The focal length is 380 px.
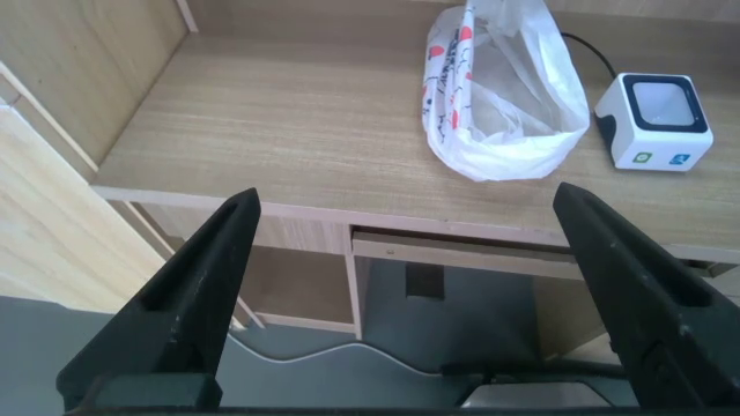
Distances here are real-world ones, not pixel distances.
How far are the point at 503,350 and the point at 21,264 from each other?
3.732 feet

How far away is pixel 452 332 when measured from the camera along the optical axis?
107.7cm

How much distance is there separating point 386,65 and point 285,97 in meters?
0.167

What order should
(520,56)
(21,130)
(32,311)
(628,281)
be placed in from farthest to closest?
(32,311) > (520,56) > (21,130) > (628,281)

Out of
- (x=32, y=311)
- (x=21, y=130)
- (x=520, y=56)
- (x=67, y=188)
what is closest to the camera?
(x=21, y=130)

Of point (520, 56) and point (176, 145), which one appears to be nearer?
point (176, 145)

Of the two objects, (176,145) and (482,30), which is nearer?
(176,145)

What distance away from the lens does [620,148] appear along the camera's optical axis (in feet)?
1.545

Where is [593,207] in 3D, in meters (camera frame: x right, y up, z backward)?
(0.066, 0.002, -0.111)

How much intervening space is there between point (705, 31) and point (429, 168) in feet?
1.972

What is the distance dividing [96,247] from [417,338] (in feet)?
2.584

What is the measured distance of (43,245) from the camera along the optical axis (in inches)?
26.46

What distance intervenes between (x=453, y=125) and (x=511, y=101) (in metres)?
0.162

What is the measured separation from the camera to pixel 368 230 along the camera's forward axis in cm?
53.7

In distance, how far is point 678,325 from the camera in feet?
0.246

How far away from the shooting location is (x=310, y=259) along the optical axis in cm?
105.3

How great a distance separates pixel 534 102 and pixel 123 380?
0.574 meters

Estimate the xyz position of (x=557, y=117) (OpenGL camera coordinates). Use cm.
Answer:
(22.9, 11.8, -45.9)

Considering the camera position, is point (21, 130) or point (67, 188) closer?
point (21, 130)

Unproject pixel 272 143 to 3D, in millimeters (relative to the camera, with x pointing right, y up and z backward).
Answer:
(-124, 93, -497)

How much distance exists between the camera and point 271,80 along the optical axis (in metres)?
0.568

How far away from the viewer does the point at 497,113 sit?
0.528m

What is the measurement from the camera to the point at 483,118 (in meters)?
0.523
